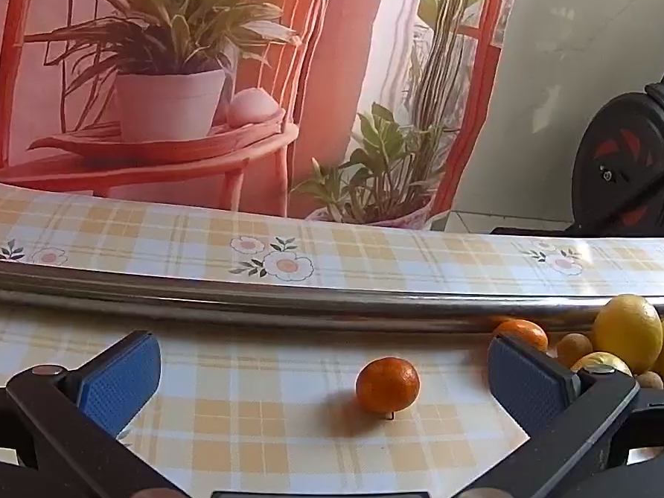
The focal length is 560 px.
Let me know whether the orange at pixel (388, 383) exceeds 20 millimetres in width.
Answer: yes
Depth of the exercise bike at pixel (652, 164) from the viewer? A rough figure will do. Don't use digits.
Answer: one thousand one hundred forty-four millimetres
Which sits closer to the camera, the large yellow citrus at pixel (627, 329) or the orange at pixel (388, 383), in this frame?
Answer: the orange
